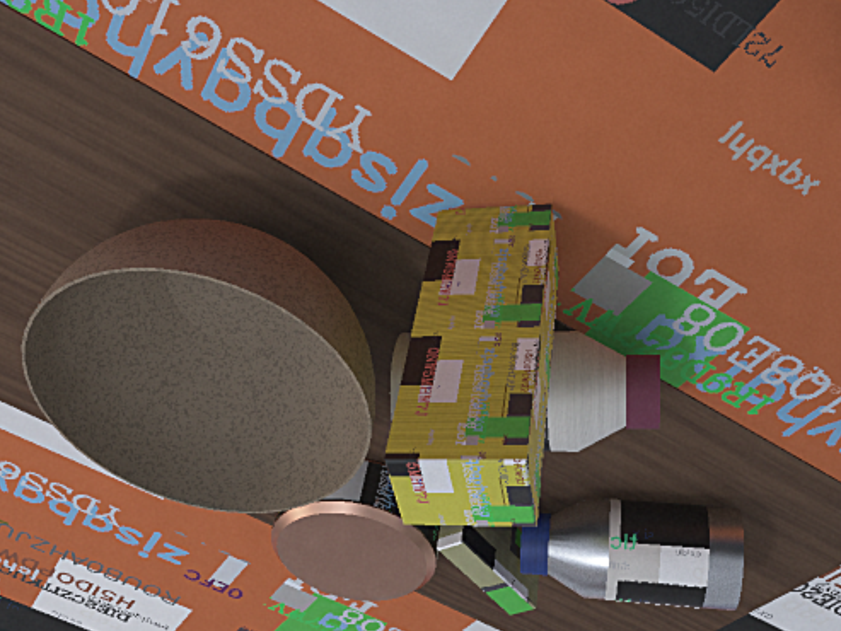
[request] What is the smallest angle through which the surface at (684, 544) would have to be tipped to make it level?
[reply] 66°
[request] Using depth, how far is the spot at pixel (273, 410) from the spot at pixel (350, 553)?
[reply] 9.6 cm
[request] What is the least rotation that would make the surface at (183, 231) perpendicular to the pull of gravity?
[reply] 71°
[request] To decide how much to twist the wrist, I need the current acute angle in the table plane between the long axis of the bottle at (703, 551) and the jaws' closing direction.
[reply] 6°
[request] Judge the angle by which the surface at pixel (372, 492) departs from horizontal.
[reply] 90°
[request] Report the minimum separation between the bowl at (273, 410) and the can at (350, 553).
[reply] 4.8 cm
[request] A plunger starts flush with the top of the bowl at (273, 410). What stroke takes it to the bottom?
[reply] 6.5 cm
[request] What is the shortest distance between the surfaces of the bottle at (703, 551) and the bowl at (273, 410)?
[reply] 10.8 cm
